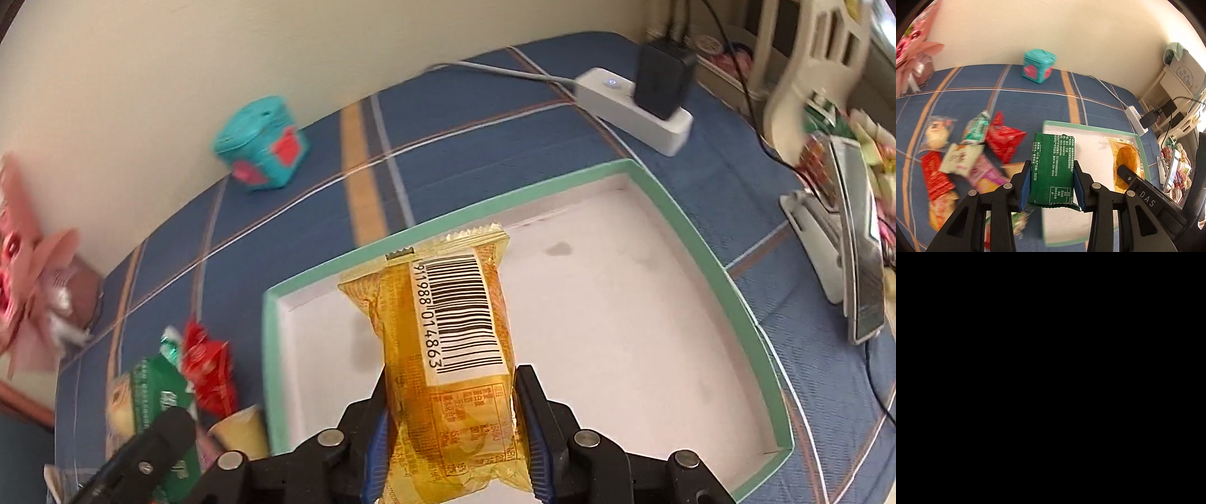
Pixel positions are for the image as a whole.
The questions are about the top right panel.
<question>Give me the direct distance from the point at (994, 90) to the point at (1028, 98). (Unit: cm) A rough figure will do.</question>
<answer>Close to 10 cm.</answer>
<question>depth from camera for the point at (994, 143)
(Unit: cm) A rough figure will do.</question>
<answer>It's roughly 18 cm from the lens.</answer>
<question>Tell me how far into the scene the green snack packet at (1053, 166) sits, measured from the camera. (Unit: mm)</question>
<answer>I'd say 104 mm.</answer>
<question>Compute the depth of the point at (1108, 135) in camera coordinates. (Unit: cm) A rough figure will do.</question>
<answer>It's 28 cm away.</answer>
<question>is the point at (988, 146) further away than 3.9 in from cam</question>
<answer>yes</answer>
